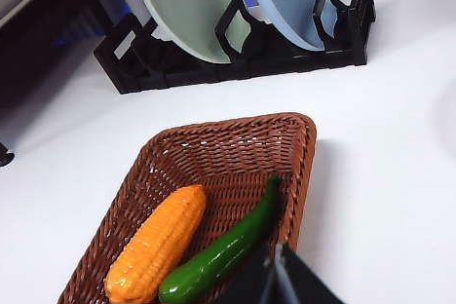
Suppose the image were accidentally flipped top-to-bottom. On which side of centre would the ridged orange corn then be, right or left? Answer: Left
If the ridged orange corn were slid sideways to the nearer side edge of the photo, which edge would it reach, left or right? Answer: Left
